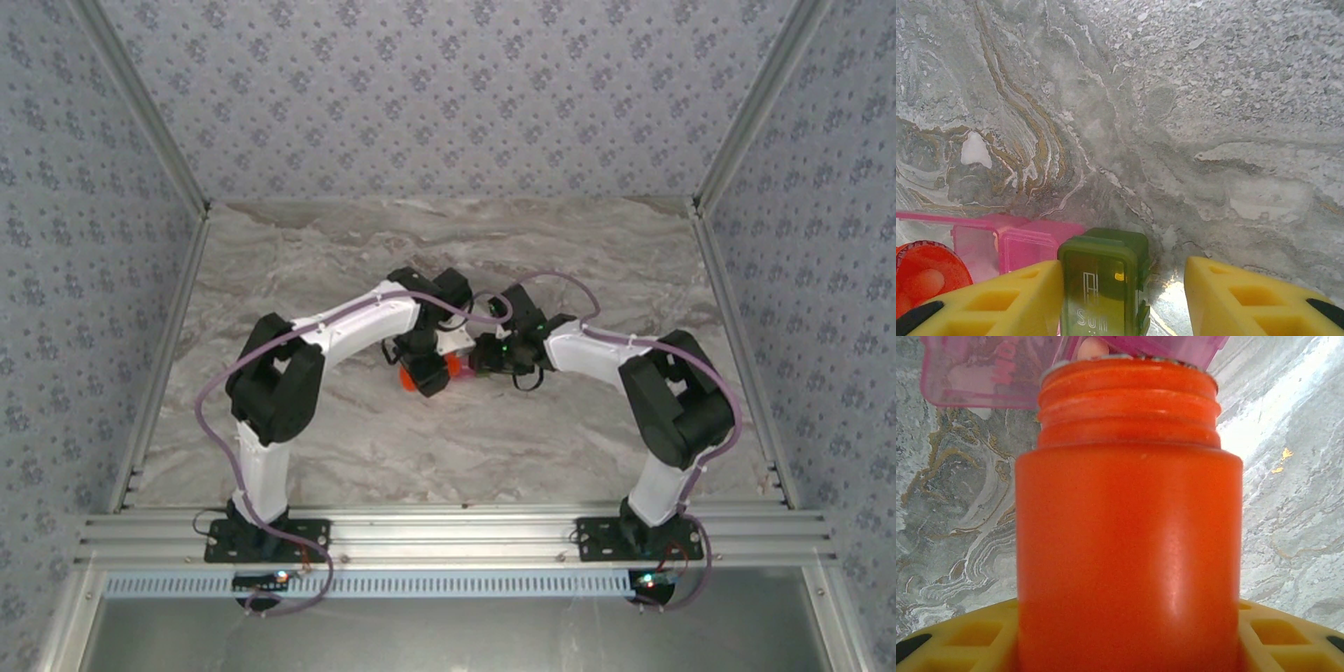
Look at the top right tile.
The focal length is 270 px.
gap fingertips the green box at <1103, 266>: 0.01 metres
